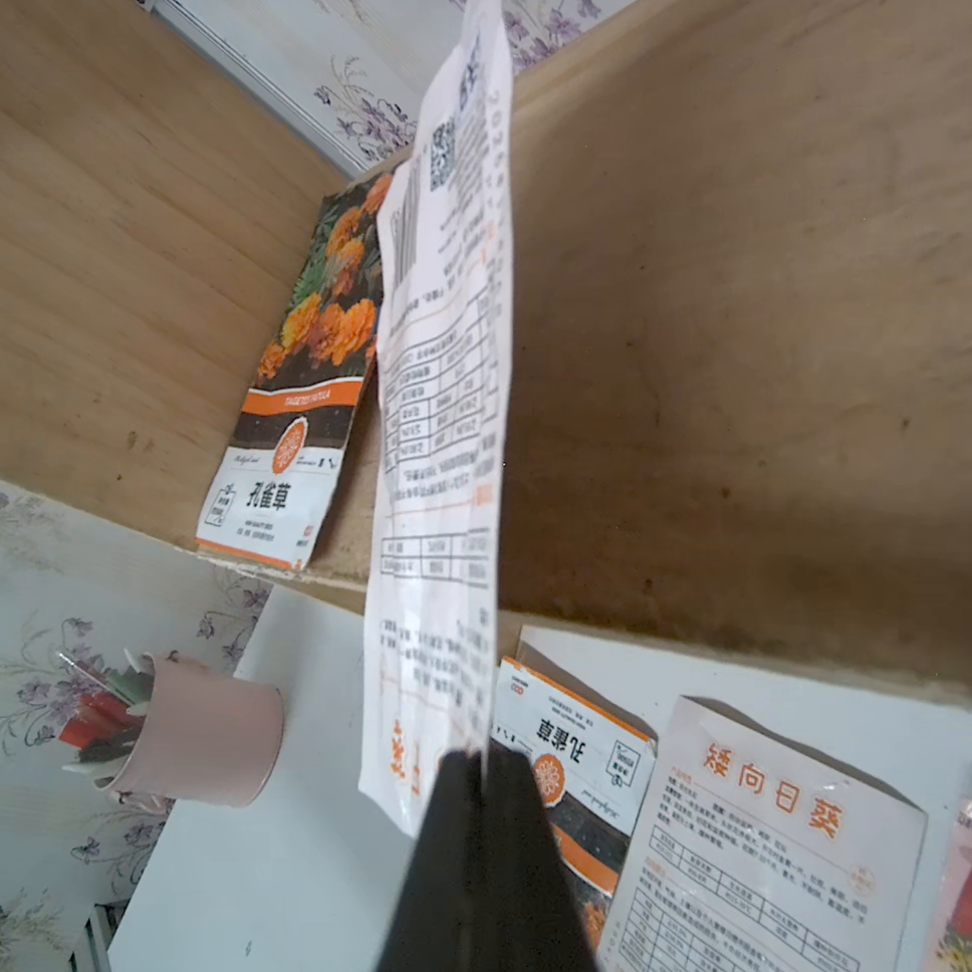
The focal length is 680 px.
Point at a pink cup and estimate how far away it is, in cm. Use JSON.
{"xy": [214, 718], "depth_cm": 53.1}
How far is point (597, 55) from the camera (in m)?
0.230
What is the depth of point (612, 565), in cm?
14.0
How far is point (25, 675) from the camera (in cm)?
62.0
